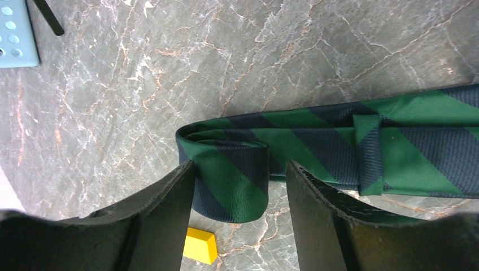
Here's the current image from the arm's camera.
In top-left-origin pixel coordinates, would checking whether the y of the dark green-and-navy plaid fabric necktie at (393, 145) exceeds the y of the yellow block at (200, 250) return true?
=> no
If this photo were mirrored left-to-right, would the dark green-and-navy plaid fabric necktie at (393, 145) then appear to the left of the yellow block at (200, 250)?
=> yes
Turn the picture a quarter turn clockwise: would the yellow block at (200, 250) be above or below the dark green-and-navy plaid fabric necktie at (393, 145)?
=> above
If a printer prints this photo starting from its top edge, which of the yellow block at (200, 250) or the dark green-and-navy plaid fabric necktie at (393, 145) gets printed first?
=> the dark green-and-navy plaid fabric necktie
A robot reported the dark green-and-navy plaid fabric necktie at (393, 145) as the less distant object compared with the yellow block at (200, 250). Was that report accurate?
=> yes
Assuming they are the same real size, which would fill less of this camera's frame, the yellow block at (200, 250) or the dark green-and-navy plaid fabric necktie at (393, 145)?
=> the yellow block
